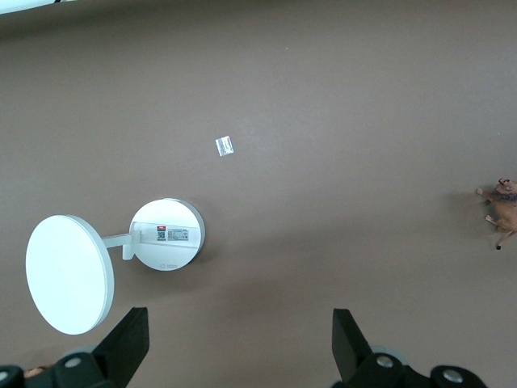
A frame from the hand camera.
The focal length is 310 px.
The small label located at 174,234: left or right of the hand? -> Left
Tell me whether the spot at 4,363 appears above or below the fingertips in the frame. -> Below
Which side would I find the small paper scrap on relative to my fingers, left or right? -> Left
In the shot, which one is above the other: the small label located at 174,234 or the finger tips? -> The small label located at 174,234
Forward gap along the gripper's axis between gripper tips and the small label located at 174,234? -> 0.346 m
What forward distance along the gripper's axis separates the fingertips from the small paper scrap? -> 0.382 m
